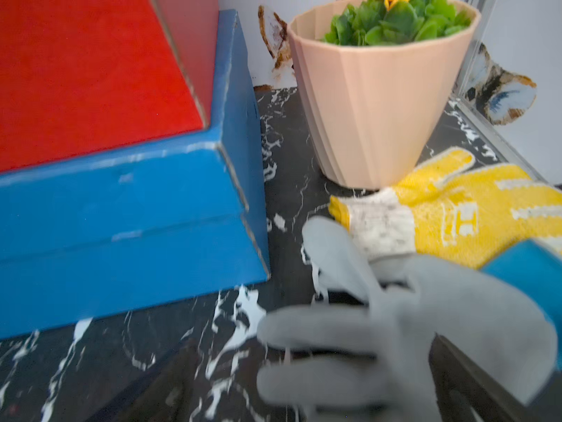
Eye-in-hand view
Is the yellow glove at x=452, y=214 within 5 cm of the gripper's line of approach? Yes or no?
no
